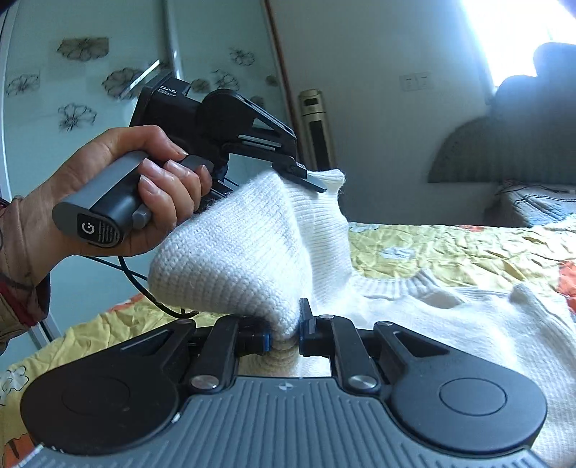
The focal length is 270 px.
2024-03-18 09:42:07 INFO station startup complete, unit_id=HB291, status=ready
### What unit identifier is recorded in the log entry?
The recorded unit identifier is HB291.

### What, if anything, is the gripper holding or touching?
White fabric

### Is it more than 5 centimetres from the camera to the spot at x=224, y=300? Yes or no?
yes

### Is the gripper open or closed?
The gripper is mostly closed, with material between its jaws.

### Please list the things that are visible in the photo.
Hand, black handheld device, gripper jaws, white garment, patterned bedsheet, wardrobe, window

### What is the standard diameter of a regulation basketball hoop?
A regulation basketball hoop has an inside diameter of 18 inches, or approximately 46 centimetres.

### Depth reading at the white knitted sweater at x=449, y=324? [cm]
23.4 centimetres

### Give me the range from the camera to the spot at x=453, y=58. [cm]
91.2 centimetres

